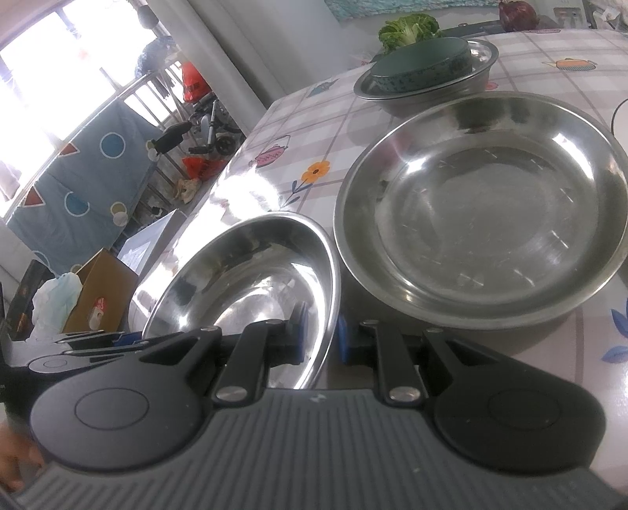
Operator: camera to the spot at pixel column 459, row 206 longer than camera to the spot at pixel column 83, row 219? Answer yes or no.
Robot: no
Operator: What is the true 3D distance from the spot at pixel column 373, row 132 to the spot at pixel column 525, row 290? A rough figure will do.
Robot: approx. 9 in
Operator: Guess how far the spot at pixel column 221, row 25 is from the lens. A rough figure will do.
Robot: approx. 50 in
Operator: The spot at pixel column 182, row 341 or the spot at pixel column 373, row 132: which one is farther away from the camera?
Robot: the spot at pixel column 373, row 132
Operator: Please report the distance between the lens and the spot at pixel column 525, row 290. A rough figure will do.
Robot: approx. 5 in
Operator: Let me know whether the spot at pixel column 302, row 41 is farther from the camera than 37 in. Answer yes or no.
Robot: yes
